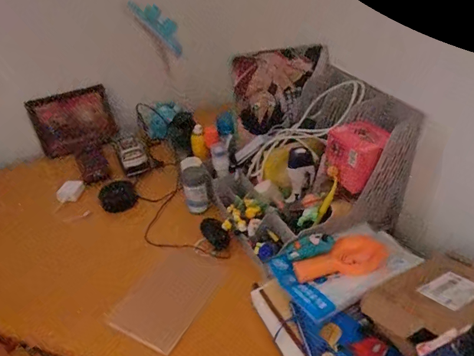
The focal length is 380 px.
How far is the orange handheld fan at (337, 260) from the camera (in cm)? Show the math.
Opposite edges: (292, 263), (387, 251)
Physical span ≈ 16.2 cm
Apparent span = √((387 − 292)² + (263 − 251)²) = 96 px
Depth = focal length × physical span ÷ apparent span = 380 × 16.2 ÷ 96 = 64.1 cm
